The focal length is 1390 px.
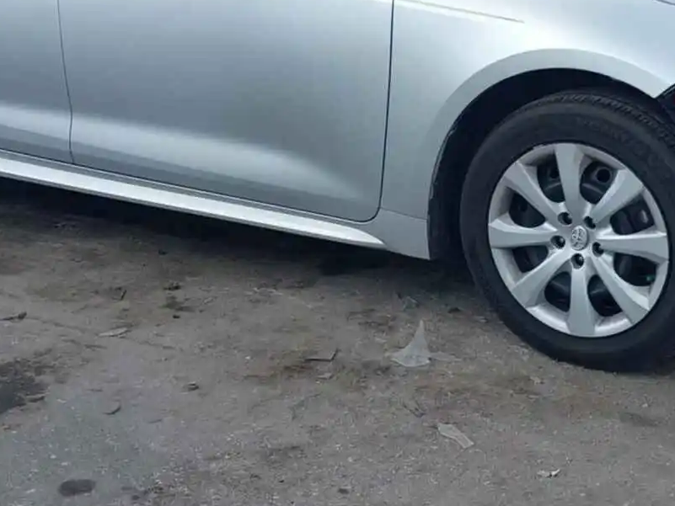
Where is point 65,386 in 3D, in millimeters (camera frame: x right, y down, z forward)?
(-745, 362, 3917)

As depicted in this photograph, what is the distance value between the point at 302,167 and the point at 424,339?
2.08 ft

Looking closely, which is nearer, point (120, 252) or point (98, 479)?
point (98, 479)

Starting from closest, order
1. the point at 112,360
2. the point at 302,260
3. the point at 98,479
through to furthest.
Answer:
the point at 98,479 → the point at 112,360 → the point at 302,260

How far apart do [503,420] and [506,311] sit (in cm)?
44

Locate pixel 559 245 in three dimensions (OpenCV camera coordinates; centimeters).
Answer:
(61, -2, 381)

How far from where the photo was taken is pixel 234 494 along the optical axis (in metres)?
3.30

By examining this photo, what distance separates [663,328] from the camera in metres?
3.65

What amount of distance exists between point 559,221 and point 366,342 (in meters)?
0.73

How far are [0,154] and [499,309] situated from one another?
205 cm

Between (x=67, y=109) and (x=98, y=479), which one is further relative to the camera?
(x=67, y=109)

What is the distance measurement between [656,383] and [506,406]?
0.44 m

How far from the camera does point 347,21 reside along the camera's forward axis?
3.99 metres

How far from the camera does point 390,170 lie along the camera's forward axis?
4043 millimetres

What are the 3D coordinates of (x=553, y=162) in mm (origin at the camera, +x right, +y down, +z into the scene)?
(590, -248, 3760)

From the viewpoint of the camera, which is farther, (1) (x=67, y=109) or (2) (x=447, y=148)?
(1) (x=67, y=109)

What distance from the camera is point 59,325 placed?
4361mm

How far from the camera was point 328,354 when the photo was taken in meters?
4.08

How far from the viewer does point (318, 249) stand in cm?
500

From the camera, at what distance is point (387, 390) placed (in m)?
3.83

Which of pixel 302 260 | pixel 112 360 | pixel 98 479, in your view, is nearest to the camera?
pixel 98 479

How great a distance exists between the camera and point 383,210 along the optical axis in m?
4.12

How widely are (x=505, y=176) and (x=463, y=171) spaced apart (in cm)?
24
